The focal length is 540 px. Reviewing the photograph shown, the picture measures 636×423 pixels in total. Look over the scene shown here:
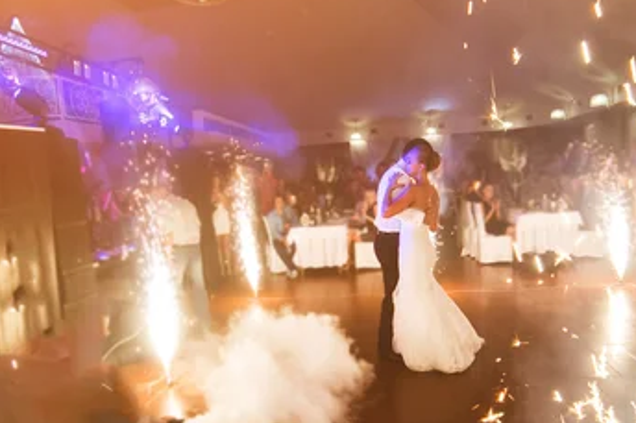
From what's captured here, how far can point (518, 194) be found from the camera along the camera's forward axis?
14468 mm

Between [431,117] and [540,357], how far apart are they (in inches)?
561

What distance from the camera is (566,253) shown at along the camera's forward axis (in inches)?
352

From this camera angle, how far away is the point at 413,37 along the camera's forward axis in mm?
11830

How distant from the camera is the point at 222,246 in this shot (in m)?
8.64

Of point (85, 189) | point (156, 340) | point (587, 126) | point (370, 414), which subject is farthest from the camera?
point (587, 126)

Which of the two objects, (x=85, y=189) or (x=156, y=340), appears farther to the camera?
(x=85, y=189)

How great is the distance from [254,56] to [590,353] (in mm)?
10744

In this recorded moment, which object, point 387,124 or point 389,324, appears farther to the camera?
point 387,124

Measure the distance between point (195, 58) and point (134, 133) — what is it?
2775 millimetres

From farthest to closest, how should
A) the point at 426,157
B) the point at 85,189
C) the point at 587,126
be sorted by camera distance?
the point at 587,126 > the point at 85,189 > the point at 426,157

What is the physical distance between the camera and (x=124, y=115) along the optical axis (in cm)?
1120

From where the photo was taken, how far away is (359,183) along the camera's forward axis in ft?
40.0

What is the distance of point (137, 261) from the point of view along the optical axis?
306 inches

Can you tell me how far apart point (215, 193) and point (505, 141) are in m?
12.1

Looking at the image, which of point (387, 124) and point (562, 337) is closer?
point (562, 337)

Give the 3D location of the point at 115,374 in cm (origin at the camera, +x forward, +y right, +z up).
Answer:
(441, -171, -138)

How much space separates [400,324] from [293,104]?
524 inches

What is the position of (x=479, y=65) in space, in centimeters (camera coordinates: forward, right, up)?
(1431, 421, 376)

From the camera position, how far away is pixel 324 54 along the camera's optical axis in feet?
43.6

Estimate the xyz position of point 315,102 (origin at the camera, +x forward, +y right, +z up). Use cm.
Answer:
(1678, -9, 331)

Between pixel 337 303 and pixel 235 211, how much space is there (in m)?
3.37

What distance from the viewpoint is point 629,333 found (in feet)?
16.1
